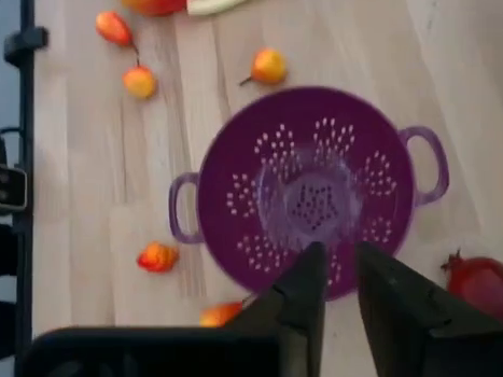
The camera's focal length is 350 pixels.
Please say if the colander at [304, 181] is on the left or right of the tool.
Left.
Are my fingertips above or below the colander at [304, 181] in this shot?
In the shot, the fingertips are below the colander at [304, 181].
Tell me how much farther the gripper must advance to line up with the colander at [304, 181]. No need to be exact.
19 centimetres.
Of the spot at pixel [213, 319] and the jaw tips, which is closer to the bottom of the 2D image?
The spot at pixel [213, 319] is nearer the bottom of the 2D image than the jaw tips.
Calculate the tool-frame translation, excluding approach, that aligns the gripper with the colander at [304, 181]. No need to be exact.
Left by 1 centimetre / down by 4 centimetres.
